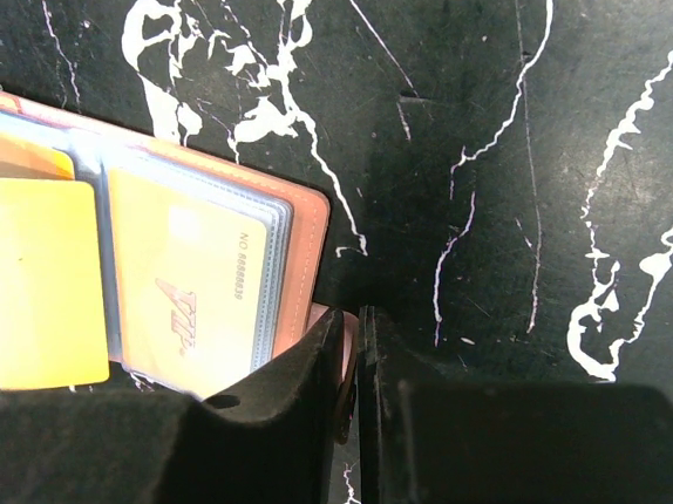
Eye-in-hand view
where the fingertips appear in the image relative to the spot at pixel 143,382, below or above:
Above.
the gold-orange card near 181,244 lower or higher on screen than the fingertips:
Higher.
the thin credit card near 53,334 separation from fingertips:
107 mm.
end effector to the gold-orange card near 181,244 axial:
16 mm.
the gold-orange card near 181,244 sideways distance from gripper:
Left by 53 mm.
